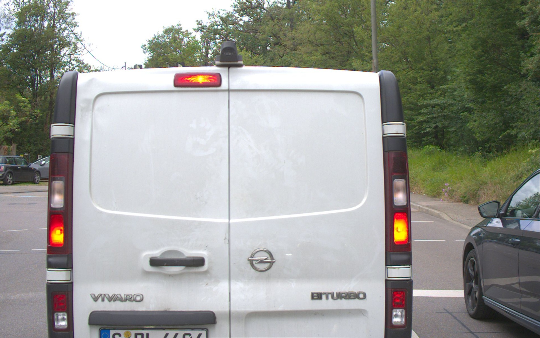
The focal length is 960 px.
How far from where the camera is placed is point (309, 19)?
3080 inches

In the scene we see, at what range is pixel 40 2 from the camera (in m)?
67.3

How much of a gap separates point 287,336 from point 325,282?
0.31 meters

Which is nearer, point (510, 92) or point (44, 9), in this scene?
point (510, 92)

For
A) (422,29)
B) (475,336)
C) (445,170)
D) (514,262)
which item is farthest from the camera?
(422,29)

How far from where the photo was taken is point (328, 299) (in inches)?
183

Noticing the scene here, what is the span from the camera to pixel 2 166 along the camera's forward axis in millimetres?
44703

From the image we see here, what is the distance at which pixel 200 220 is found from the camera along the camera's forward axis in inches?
181

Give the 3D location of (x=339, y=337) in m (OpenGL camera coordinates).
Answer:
(0.34, -0.82, -4.62)

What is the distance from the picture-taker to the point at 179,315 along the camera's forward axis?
440 centimetres

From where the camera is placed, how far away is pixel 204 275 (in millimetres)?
4473

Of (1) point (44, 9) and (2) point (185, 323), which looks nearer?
(2) point (185, 323)

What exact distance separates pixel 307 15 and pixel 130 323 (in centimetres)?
7402

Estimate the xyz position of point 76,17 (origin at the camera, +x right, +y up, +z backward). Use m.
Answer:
(-13.79, 10.62, -69.47)

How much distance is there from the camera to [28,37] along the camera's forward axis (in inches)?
2556

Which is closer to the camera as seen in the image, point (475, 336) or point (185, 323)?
point (185, 323)

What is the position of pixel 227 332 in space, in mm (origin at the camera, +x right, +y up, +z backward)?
(-194, -795, -4622)

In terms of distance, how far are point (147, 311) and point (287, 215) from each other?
81 centimetres

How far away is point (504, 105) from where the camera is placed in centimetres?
3480

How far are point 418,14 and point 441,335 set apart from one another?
117 feet

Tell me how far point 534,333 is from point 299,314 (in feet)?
10.6

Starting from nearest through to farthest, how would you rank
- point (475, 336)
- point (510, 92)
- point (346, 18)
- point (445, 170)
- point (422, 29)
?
1. point (475, 336)
2. point (445, 170)
3. point (510, 92)
4. point (422, 29)
5. point (346, 18)

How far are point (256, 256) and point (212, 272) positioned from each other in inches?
8.8
